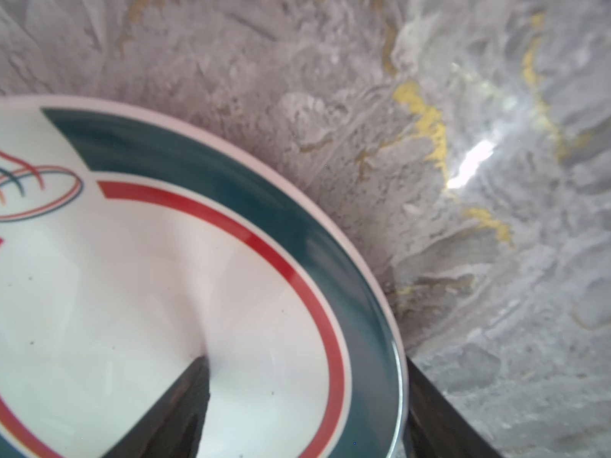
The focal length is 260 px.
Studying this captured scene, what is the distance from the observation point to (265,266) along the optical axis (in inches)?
2.95

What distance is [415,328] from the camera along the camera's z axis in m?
0.09

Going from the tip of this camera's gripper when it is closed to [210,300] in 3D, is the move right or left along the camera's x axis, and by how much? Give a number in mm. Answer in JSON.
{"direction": "left", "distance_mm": 28}

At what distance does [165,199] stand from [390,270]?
2.64 inches

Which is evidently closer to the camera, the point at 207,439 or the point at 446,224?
the point at 446,224

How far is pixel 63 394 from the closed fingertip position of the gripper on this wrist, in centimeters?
10.0

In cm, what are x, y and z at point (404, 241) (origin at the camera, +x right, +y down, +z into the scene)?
(2.7, 0.3, 7.2)

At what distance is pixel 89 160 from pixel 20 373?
3.87 inches

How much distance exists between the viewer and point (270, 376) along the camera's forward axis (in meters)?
0.10

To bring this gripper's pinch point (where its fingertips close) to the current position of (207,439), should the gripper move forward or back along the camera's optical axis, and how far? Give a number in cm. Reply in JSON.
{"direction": "forward", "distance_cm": 1.7}

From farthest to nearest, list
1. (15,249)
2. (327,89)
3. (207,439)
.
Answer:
(207,439) → (15,249) → (327,89)

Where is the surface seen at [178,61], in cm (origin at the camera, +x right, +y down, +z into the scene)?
(-3.0, -3.7, 5.9)

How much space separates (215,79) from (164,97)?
1.5 cm

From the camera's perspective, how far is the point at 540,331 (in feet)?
0.26

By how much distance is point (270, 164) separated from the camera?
0.221ft

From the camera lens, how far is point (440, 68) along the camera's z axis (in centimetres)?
5.2

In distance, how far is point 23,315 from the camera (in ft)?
0.29

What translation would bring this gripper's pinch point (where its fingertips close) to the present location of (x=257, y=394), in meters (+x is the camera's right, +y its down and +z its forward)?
(-0.015, 0.011, 0.005)

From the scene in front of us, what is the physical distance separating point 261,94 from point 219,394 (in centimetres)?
10.4

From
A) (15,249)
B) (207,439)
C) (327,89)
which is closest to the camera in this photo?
(327,89)

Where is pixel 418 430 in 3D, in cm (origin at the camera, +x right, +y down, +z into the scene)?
(2.9, 4.8, 6.8)

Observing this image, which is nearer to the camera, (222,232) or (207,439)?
(222,232)

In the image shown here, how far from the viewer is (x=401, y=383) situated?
0.08m

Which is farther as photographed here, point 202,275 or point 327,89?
point 202,275

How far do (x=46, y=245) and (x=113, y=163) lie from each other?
4.0 centimetres

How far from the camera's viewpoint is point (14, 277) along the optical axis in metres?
0.08

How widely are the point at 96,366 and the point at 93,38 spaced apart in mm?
109
